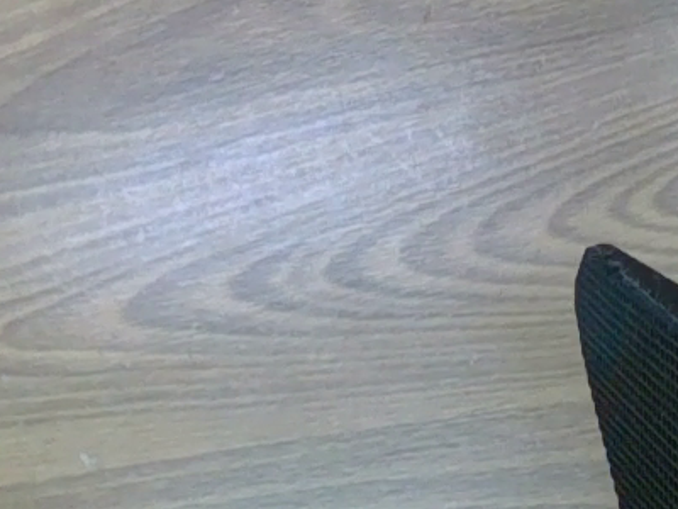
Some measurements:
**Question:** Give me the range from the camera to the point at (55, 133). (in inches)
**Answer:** About 13.1 in from the camera.

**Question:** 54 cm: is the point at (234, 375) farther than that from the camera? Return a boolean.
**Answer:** false

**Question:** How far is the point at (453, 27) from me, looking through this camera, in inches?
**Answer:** I'd estimate 11.4 in.

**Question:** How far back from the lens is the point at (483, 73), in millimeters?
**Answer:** Estimated at 288 mm.

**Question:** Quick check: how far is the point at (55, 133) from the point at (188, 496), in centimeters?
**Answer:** It comes to 11.4 cm.

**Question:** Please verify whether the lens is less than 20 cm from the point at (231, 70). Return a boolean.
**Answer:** false

